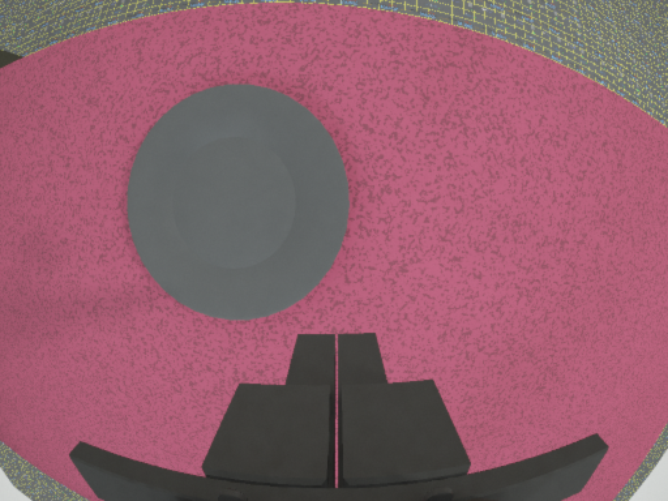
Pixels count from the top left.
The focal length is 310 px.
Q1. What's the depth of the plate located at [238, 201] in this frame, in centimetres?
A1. 23.0 centimetres

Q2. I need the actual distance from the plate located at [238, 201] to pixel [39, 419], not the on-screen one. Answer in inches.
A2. 21.0 inches

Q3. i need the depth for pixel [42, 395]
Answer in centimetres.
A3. 28.6 centimetres

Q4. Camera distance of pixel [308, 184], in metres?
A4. 0.223 metres

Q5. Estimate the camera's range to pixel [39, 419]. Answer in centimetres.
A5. 29.8 centimetres

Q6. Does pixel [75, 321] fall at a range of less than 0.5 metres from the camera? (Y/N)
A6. Y

